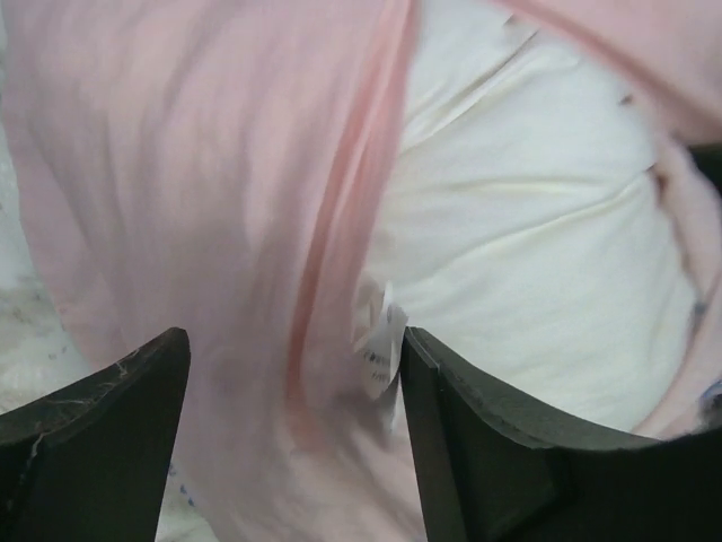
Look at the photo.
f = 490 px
The Euclidean distance from the surface at [389, 512] to the surface at [426, 339] measures 94 mm.
The distance from the camera to the surface at [426, 339] is 133 mm.
A straight line from the surface at [513, 163] to the surface at [539, 361] would be 72 mm long.
The distance between the lens and the surface at [710, 210] is 210 mm.
The depth of the surface at [616, 37] is 189 mm.
The depth at the surface at [389, 512] is 190 mm.
